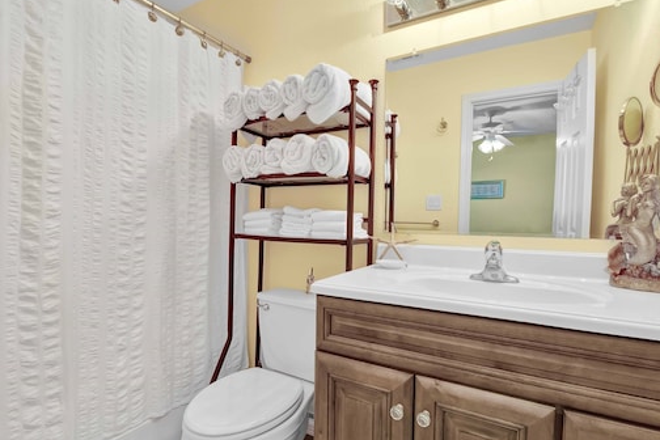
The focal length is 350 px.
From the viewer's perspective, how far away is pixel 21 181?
3.47ft

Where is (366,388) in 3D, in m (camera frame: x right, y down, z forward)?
(0.09, 0.45, 0.94)

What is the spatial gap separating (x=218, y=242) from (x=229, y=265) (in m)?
0.16

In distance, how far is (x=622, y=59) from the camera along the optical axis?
1.19m

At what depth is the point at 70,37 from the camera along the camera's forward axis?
3.84 ft

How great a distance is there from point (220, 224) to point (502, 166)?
128 centimetres

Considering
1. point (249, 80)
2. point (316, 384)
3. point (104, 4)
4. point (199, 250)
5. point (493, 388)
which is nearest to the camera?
point (493, 388)

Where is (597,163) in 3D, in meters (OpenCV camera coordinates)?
(0.88, -0.19, 1.21)

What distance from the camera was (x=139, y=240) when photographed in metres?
1.39

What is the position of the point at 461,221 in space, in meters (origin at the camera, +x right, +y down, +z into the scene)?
(0.51, 0.01, 1.40)

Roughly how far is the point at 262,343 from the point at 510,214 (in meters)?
1.15

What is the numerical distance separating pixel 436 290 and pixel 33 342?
4.32 ft

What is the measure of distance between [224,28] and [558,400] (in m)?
2.22

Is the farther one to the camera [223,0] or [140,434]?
[223,0]

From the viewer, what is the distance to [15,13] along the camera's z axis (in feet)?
3.43

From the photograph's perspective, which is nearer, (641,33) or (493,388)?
(493,388)

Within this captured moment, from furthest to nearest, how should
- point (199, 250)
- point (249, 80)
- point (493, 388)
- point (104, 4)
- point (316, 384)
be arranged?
point (249, 80) > point (199, 250) > point (104, 4) > point (316, 384) > point (493, 388)

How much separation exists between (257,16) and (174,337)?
1.68m

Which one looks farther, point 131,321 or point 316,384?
point 131,321

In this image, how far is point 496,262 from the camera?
1170 mm

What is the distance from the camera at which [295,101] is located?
1.38 m

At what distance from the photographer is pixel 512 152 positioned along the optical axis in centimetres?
133

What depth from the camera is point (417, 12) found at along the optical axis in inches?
57.9
